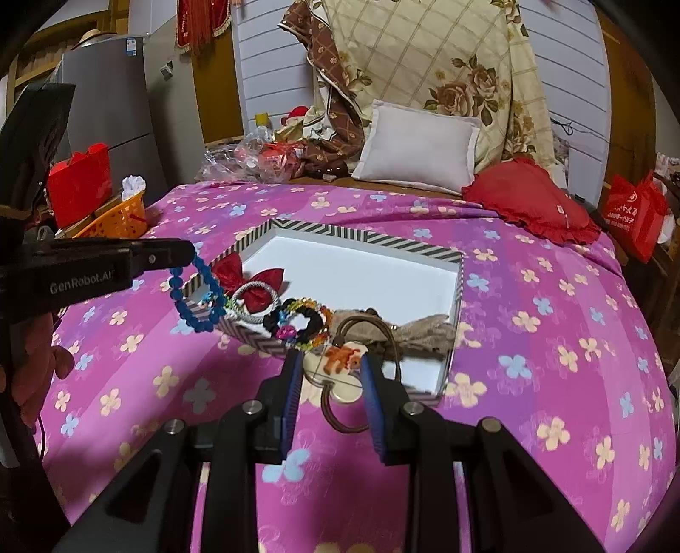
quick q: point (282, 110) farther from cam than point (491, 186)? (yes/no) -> yes
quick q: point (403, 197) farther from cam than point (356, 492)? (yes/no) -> yes
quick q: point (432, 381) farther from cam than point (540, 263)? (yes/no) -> no
